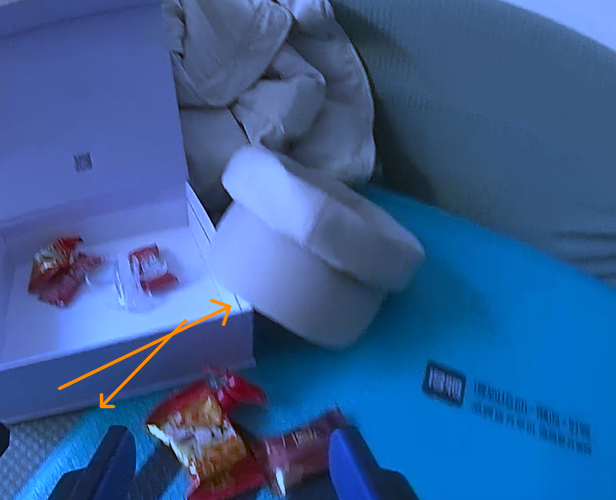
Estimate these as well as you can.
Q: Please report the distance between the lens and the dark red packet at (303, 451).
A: 24.3 centimetres.
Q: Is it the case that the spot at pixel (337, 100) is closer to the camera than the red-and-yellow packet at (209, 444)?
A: No.
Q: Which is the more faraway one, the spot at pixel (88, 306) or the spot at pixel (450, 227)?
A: The spot at pixel (450, 227).
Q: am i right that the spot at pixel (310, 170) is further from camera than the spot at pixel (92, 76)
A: Yes.
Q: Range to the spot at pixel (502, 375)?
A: 33.2 centimetres.
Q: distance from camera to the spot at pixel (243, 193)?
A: 32.1 centimetres.
